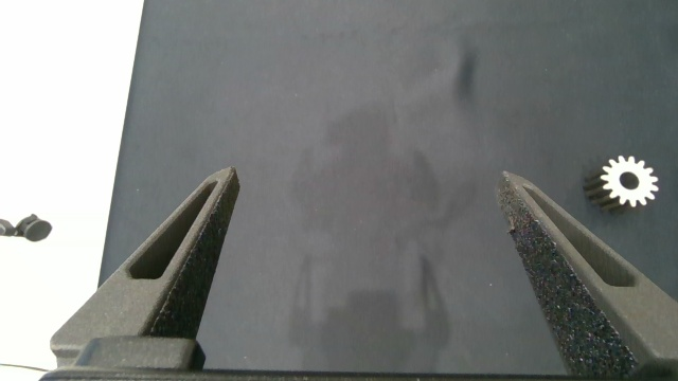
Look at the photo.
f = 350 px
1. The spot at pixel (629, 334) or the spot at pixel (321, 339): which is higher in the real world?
the spot at pixel (629, 334)
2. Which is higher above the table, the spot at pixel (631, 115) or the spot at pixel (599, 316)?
the spot at pixel (599, 316)
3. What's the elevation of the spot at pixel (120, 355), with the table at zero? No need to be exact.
approx. 25 centimetres
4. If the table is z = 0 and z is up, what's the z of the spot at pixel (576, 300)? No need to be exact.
approx. 22 centimetres
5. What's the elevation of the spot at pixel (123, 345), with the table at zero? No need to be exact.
approx. 25 centimetres
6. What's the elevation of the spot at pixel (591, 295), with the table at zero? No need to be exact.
approx. 23 centimetres
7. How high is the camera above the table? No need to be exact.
approx. 31 centimetres
